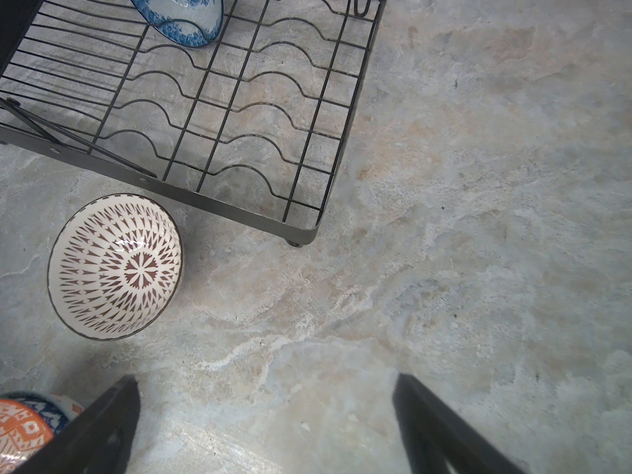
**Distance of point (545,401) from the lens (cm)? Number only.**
27.2

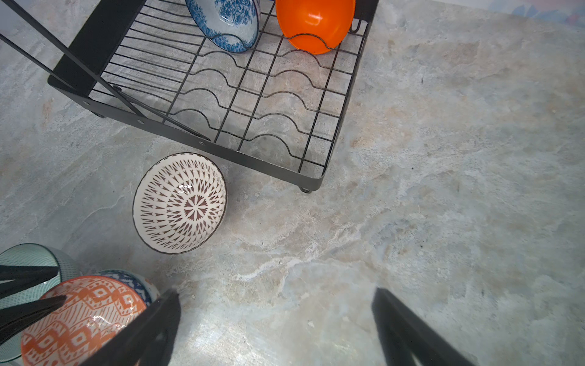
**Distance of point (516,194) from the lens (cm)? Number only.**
26.6

